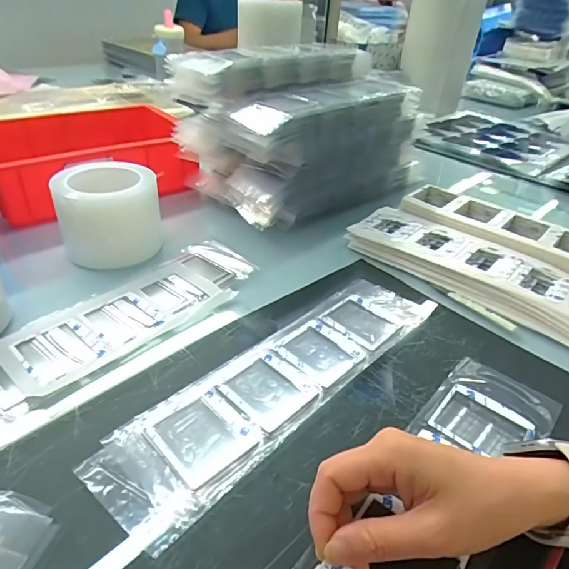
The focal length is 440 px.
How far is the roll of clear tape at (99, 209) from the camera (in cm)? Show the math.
Opposite edges: (55, 215), (160, 215)
Physical size ≈ 12.3 cm
Apparent size = 160 − 55 = 105 px
Depth = focal length × physical size ÷ apparent size = 440 × 12.3 ÷ 105 = 51.5 cm
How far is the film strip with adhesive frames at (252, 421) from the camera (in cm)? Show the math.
Opposite edges: (92, 568), (400, 295)
Physical size ≈ 36.1 cm
Apparent size = √((400 − 92)² + (568 − 295)²) = 412 px
Depth = focal length × physical size ÷ apparent size = 440 × 36.1 ÷ 412 = 38.6 cm
